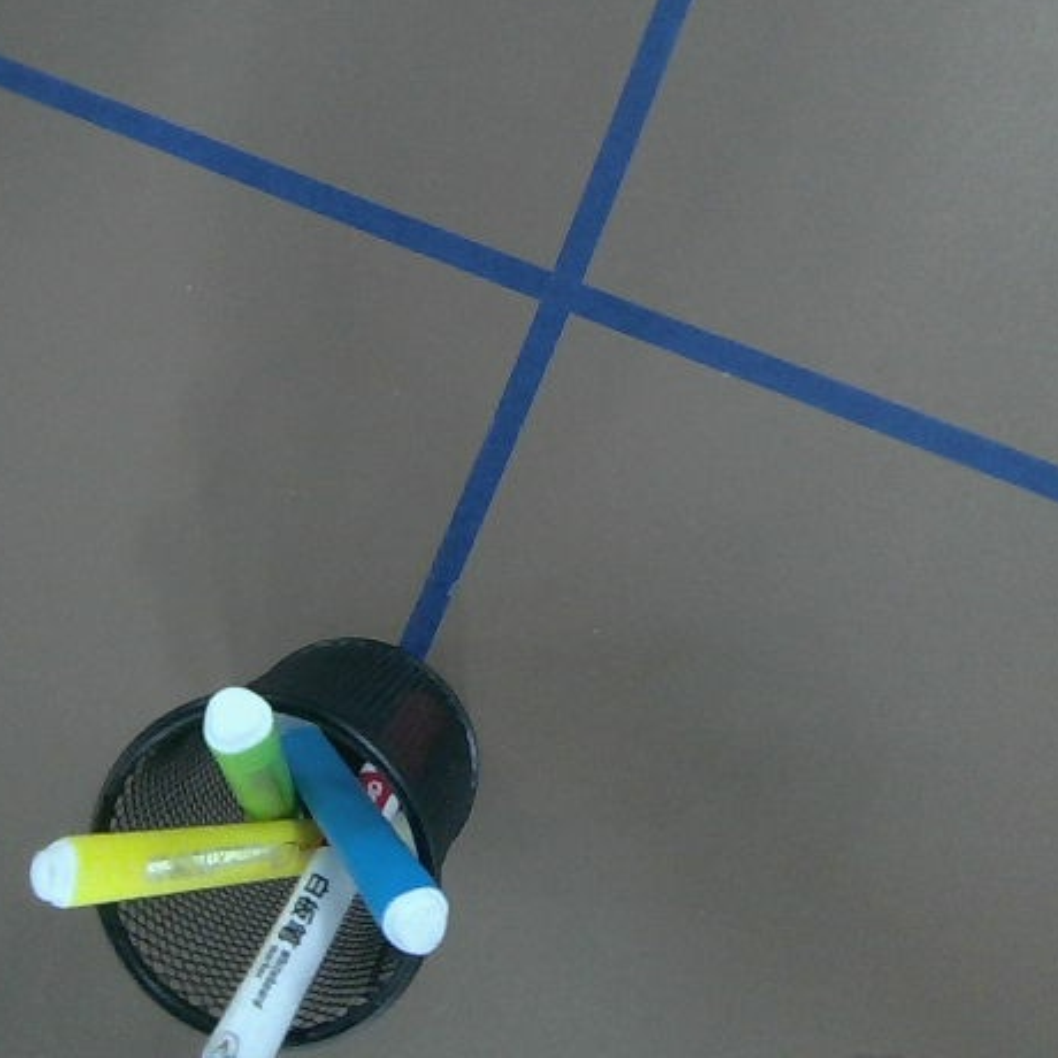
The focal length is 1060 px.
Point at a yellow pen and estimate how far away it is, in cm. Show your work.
Position in the image: (102, 868)
Endpoints: (171, 829), (180, 891)
Apparent size = sqrt((180 - 171)^2 + (891 - 829)^2) = 63 px
True size: about 1.5 cm
Depth = focal length * true size / apparent size = 1060 * 1.5 / 63 = 25.2 cm
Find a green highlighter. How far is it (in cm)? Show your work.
Position in the image: (240, 730)
Endpoints: (219, 763), (278, 746)
Apparent size = sqrt((278 - 219)^2 + (763 - 746)^2) = 61 px
True size: about 1.4 cm
Depth = focal length * true size / apparent size = 1060 * 1.4 / 61 = 24.3 cm
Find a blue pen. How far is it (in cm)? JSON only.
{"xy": [403, 895], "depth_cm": 23.1}
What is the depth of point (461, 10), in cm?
33.7
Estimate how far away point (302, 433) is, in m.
0.35
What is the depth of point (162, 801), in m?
0.29
